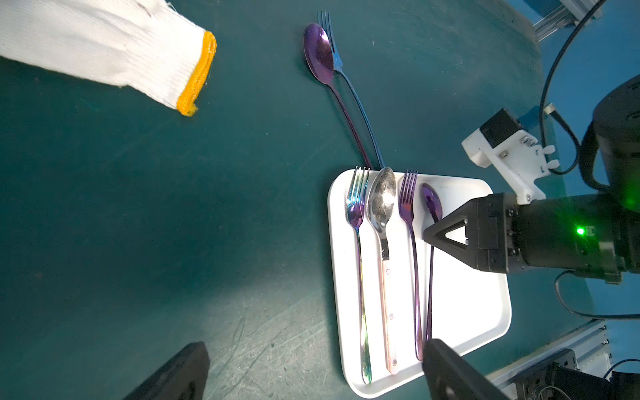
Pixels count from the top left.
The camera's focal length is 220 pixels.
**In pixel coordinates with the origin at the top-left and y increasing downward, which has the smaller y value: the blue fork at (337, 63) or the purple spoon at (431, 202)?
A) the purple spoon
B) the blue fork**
B

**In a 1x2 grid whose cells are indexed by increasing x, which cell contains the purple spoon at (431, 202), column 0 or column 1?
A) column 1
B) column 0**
A

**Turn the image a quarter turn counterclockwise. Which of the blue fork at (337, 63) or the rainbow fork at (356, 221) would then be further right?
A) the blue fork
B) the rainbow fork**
B

